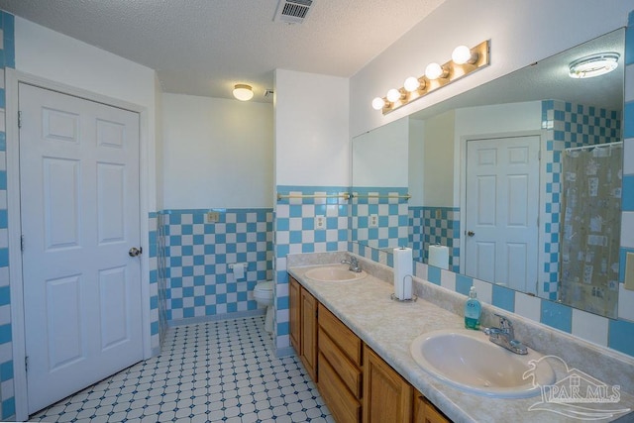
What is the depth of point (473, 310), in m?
1.28
